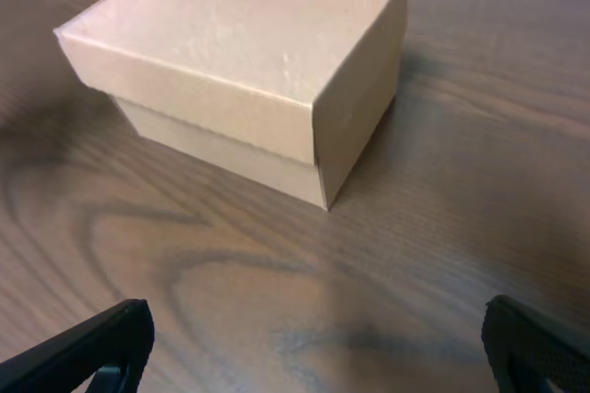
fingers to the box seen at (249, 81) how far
13.0 centimetres, roughly.
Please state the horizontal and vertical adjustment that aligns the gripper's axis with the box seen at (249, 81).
Move 3.3 centimetres left and 4.9 centimetres up.
